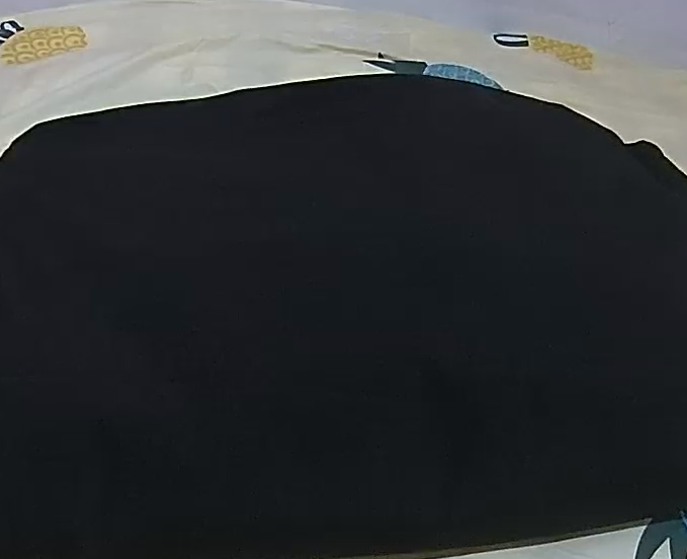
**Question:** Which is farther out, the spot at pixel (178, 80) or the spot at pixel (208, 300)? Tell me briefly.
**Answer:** Looks like the spot at pixel (178, 80).

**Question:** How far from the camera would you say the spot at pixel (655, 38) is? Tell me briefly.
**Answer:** Roughly 94.2 cm.

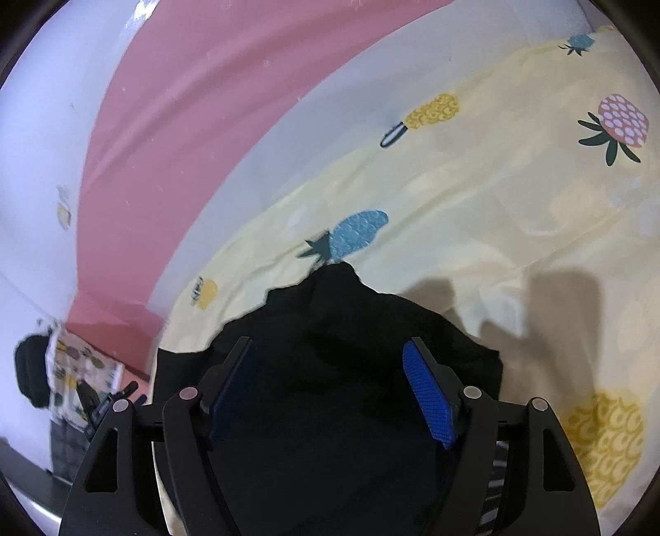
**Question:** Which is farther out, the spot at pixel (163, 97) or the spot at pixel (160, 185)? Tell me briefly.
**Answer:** Looks like the spot at pixel (160, 185).

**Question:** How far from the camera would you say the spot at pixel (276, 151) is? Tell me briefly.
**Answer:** Roughly 50.5 cm.

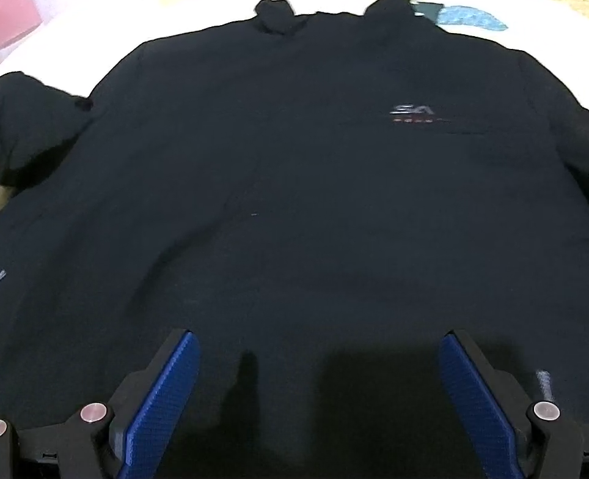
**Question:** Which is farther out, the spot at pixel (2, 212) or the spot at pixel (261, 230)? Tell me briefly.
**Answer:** Looks like the spot at pixel (2, 212).

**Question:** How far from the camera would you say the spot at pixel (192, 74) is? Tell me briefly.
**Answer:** Roughly 33.3 cm.

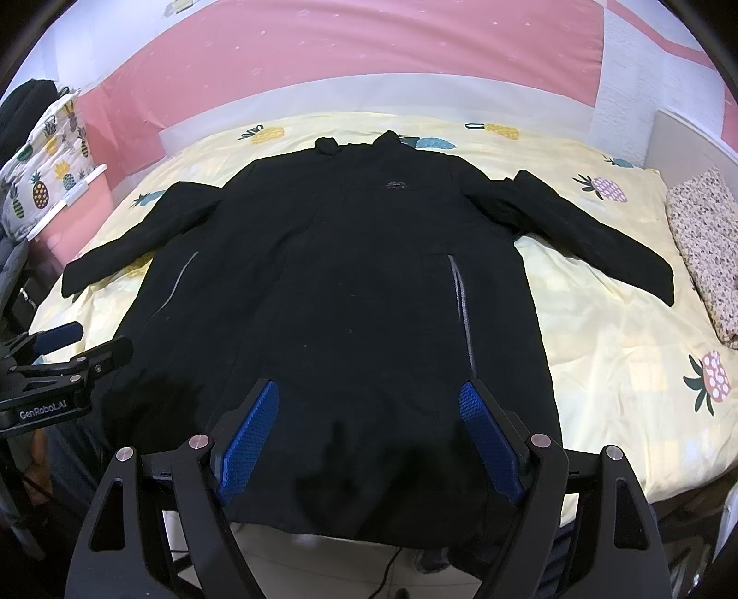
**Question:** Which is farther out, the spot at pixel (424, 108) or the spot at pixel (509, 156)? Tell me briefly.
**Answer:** Looks like the spot at pixel (424, 108).

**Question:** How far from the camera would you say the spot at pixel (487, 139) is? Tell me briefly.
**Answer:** Roughly 63.9 cm.

